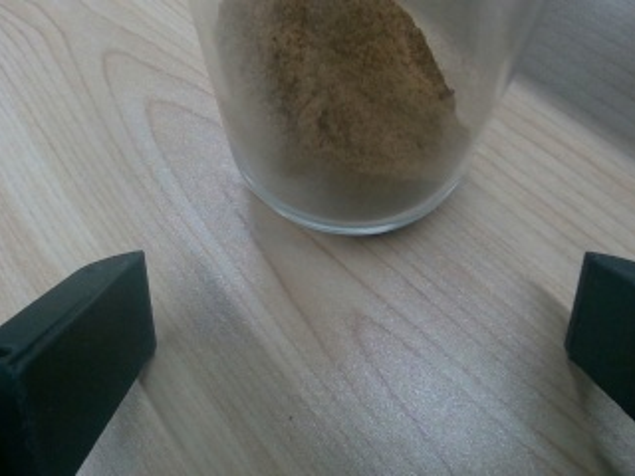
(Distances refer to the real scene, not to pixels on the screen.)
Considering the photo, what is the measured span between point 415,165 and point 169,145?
53 millimetres

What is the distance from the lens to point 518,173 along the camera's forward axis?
8.9 cm

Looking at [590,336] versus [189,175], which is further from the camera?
[189,175]

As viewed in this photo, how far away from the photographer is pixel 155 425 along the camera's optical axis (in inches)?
2.60

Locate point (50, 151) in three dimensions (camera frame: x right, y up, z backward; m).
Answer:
(-0.055, 0.018, -0.089)

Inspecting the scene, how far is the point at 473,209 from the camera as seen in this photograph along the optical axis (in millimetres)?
85

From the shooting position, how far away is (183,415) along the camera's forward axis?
0.219ft

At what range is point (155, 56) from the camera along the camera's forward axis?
0.102m

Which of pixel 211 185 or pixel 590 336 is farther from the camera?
pixel 211 185

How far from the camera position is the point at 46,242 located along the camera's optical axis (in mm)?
80

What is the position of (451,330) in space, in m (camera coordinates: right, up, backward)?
(0.023, -0.016, -0.074)

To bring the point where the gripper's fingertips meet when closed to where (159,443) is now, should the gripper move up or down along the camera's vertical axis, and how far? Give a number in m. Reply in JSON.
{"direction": "down", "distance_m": 0.025}

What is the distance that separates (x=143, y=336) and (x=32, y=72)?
76mm

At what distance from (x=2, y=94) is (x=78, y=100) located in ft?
0.057

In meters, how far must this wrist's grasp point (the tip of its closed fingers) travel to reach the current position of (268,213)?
0.036

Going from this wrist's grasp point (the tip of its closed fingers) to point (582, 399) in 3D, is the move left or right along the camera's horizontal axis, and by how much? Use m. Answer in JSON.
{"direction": "right", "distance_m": 0.034}

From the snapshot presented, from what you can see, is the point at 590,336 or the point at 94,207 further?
the point at 94,207

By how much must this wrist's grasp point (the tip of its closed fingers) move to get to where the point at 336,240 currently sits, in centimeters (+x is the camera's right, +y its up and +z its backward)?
(-0.6, 0.6, 3.1)

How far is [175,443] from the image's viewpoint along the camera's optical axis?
0.213 feet

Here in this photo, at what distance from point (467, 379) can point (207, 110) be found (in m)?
0.074

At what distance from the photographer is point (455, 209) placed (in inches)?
3.34

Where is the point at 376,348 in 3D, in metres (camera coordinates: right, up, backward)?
(0.010, -0.018, -0.072)

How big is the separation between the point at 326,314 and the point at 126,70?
2.90 inches

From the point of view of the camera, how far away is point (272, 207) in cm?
8.0
